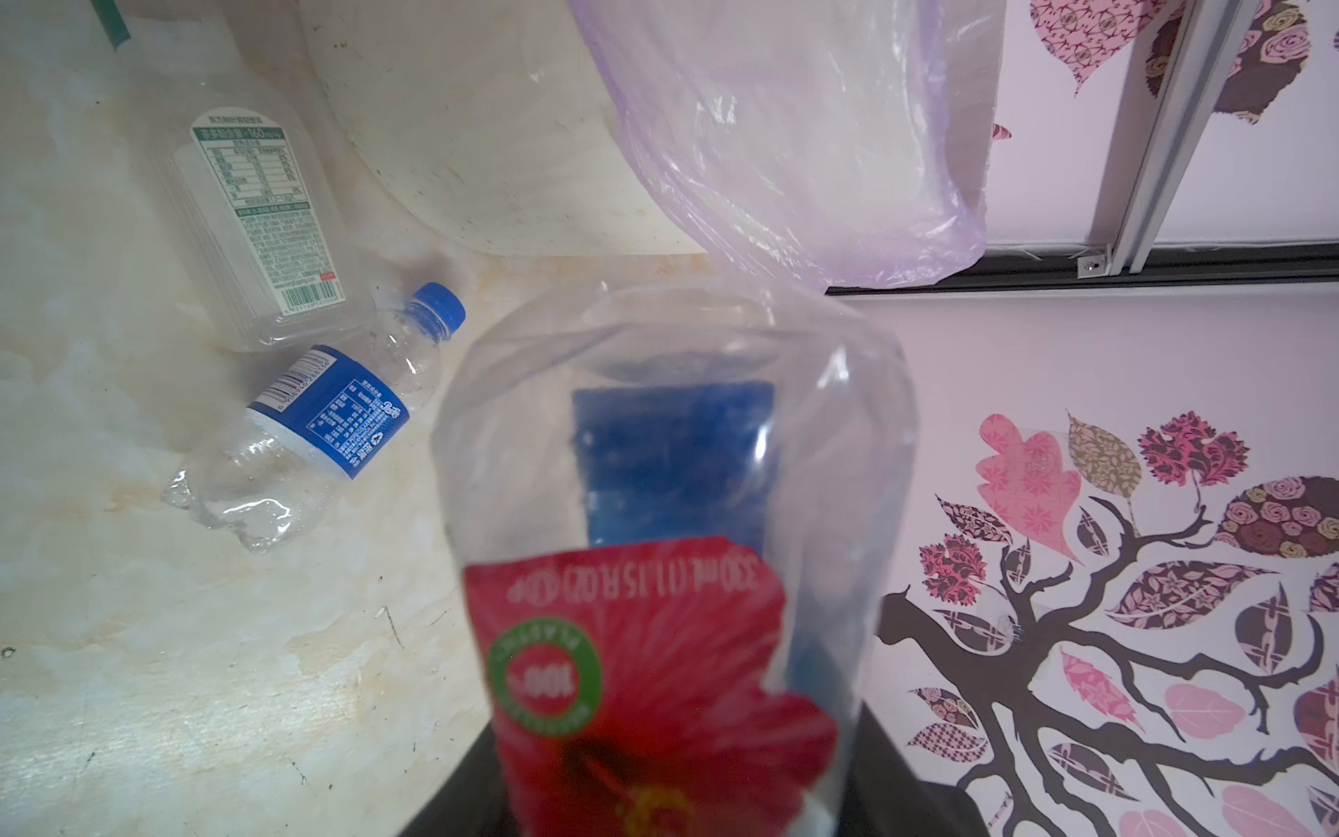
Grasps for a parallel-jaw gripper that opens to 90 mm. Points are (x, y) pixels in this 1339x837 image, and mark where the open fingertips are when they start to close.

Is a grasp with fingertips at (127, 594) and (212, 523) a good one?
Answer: No

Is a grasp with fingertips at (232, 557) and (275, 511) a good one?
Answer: Yes

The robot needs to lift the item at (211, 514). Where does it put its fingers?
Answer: [[208, 564], [279, 498]]

